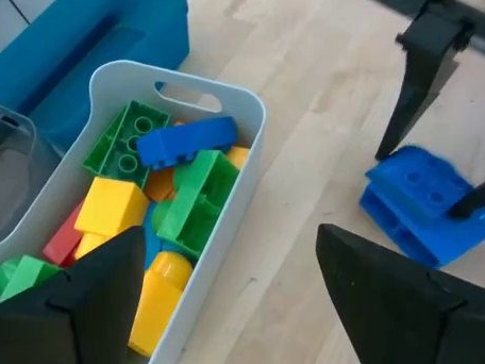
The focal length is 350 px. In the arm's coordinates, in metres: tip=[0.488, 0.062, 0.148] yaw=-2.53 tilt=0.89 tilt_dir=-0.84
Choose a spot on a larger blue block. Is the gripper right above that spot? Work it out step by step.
Larger blue block: pixel (417, 187)
Where the gripper would land: (243, 312)
Error right in the image ≈ 0.111 m
Error up in the image ≈ 0.060 m
Image right, in the arm's axes = (cos(yaw), sin(yaw)) = (cos(-2.53), sin(-2.53)) = (-0.819, -0.574)
Image up, in the arm's axes = (-sin(yaw), cos(yaw)) = (0.574, -0.819)
Move = error right × image right + error up × image up = 0.111 × (-0.819, -0.574) + 0.060 × (0.574, -0.819) = (-0.056, -0.113) m
Goal = tip + move = (0.488, 0.062) + (-0.056, -0.113) = (0.432, -0.051) m
Length of the move = √((-0.056)² + (-0.113)²) = 0.126 m
Lined up (within 0.02 m)? 0.126 ≥ 0.02, so no
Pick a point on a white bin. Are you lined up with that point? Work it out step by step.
White bin: pixel (123, 81)
Where the gripper would land: (243, 312)
Error right in the image ≈ -0.078 m
Error up in the image ≈ 0.156 m
Image right, in the arm's axes = (cos(yaw), sin(yaw)) = (cos(-2.53), sin(-2.53)) = (-0.819, -0.574)
Image up, in the arm's axes = (-sin(yaw), cos(yaw)) = (0.574, -0.819)
Move = error right × image right + error up × image up = -0.078 × (-0.819, -0.574) + 0.156 × (0.574, -0.819) = (0.153, -0.083) m
Goal = tip + move = (0.488, 0.062) + (0.153, -0.083) = (0.641, -0.021) m
Length of the move = √(0.153² + (-0.083)²) = 0.174 m
Lined up (within 0.02 m)? 0.174 ≥ 0.02, so no
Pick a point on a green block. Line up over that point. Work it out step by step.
Green block: pixel (185, 216)
Where the gripper would land: (243, 312)
Error right in the image ≈ -0.028 m
Error up in the image ≈ 0.043 m
Image right, in the arm's axes = (cos(yaw), sin(yaw)) = (cos(-2.53), sin(-2.53)) = (-0.819, -0.574)
Image up, in the arm's axes = (-sin(yaw), cos(yaw)) = (0.574, -0.819)
Move = error right × image right + error up × image up = -0.028 × (-0.819, -0.574) + 0.043 × (0.574, -0.819) = (0.048, -0.019) m
Goal = tip + move = (0.488, 0.062) + (0.048, -0.019) = (0.536, 0.043) m
Length of the move = √(0.048² + (-0.019)²) = 0.052 m
Lined up before the move (within 0.02 m)? 0.052 ≥ 0.02, so no
